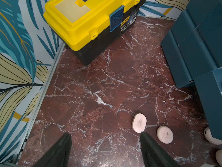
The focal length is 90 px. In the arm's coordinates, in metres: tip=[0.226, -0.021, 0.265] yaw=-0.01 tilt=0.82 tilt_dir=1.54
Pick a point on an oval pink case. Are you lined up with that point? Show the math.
Oval pink case: at (139, 122)
Where the gripper would land if it went straight down: (103, 124)
Error right in the image: about 0.118 m
Error up in the image: about 0.004 m
Image right, in the arm's axes = (cos(yaw), sin(yaw)) = (cos(-0.01), sin(-0.01)) = (1.000, -0.010)
Image up, in the arm's axes = (-sin(yaw), cos(yaw)) = (0.010, 1.000)
Move = error right * image right + error up * image up = 0.118 * (1.000, -0.010) + 0.004 * (0.010, 1.000) = (0.118, 0.003) m
New position = tip + move = (0.226, -0.021) + (0.118, 0.003) = (0.344, -0.018) m
Length of the move = sqrt(0.118^2 + 0.003^2) = 0.118 m
Lined up (within 0.02 m)? 0.118 >= 0.02, so no
